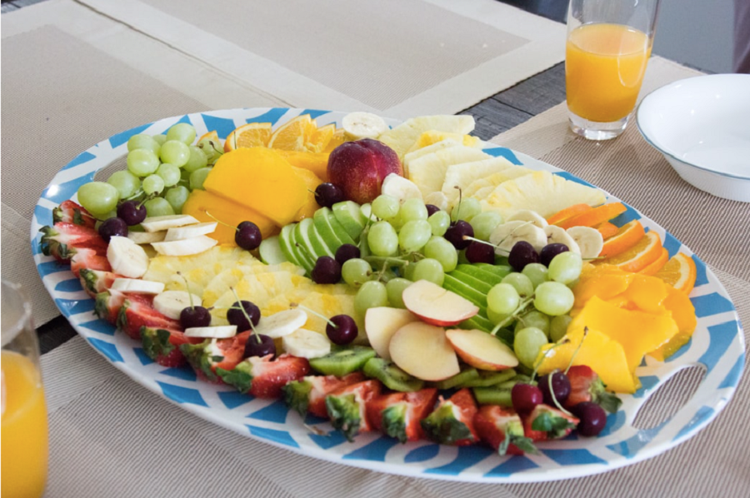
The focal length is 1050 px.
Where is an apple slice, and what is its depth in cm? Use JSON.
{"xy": [482, 349], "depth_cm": 60.7}
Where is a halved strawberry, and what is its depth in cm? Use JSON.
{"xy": [265, 375], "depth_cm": 59.0}
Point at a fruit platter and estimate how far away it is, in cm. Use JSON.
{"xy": [386, 293], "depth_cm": 65.1}
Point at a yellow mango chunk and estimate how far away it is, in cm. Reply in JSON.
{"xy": [258, 182], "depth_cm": 72.7}
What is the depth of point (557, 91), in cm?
98.1
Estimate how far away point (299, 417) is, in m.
0.586
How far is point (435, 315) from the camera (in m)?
0.614
